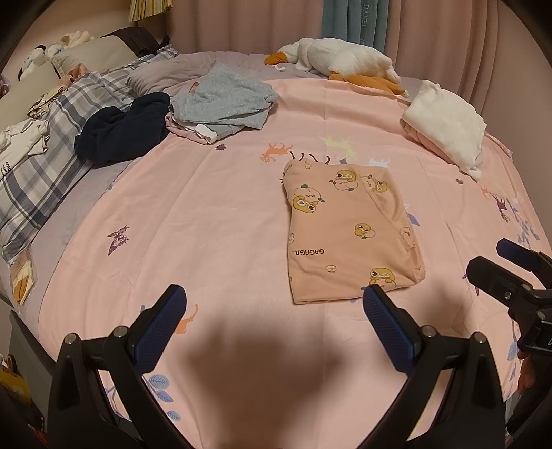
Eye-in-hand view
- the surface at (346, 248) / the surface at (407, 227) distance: 3.7 inches
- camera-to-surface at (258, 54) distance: 36.3 inches
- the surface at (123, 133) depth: 15.4 inches
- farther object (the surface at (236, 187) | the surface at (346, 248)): The surface at (236, 187)
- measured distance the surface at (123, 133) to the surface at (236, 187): 14.3 inches
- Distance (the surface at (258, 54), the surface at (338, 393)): 55.1 inches
